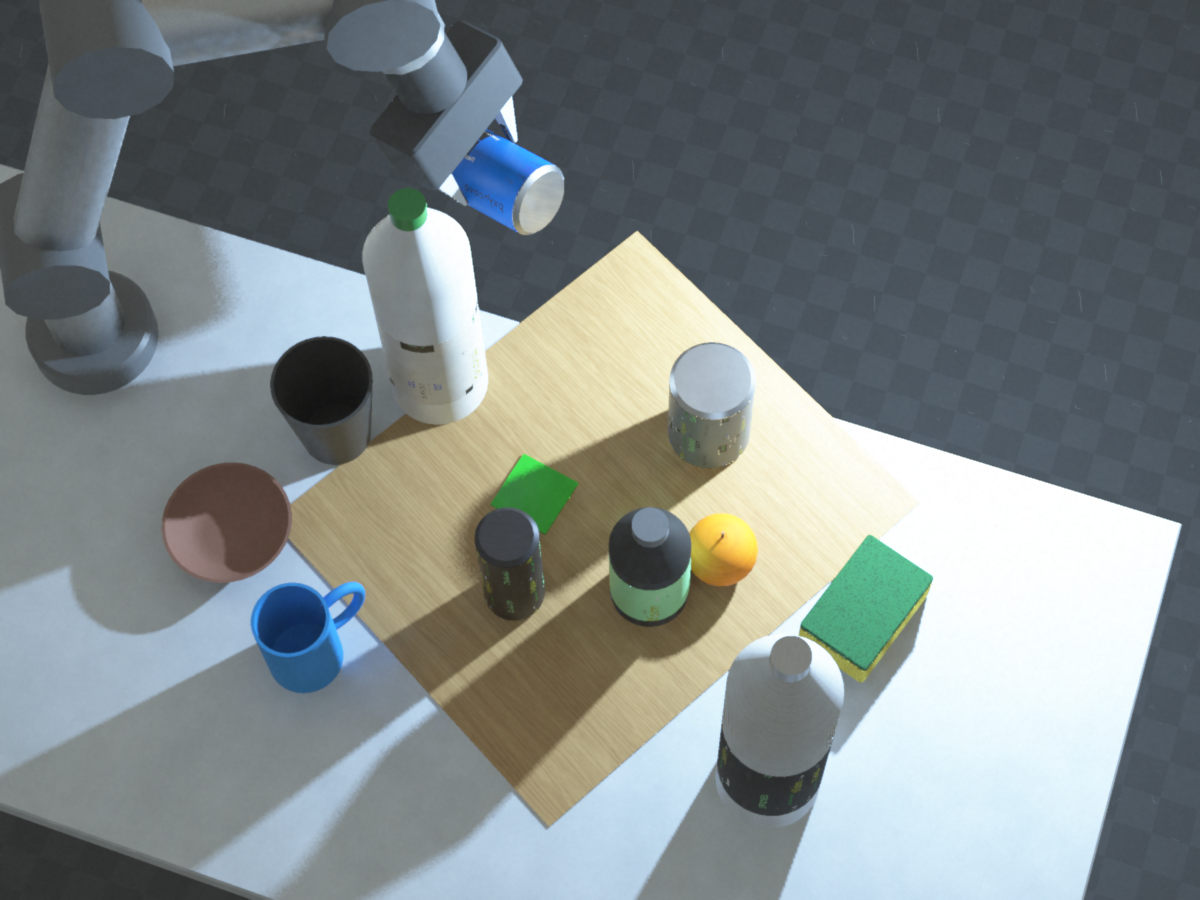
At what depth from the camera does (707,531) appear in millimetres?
1875

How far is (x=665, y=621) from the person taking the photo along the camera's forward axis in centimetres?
189.5

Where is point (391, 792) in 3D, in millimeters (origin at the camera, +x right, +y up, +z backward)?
(-175, -288, -1843)

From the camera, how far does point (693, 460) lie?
1.948 m

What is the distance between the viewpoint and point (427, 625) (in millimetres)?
1903

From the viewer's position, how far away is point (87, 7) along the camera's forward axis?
1.584m

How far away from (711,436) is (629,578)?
16.3 cm

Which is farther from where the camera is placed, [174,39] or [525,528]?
[525,528]

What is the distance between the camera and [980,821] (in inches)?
71.85

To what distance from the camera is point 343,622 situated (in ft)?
6.169

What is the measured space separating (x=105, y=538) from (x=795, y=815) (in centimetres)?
65.3

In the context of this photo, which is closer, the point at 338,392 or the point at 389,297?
the point at 389,297

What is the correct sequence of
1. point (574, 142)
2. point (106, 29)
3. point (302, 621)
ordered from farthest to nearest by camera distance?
point (574, 142) → point (302, 621) → point (106, 29)

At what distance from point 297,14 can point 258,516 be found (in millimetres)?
494

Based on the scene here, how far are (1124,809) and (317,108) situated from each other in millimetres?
1338

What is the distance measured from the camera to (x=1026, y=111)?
2.838 meters

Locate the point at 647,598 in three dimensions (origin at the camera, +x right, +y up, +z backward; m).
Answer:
(0.040, -0.124, -1.836)
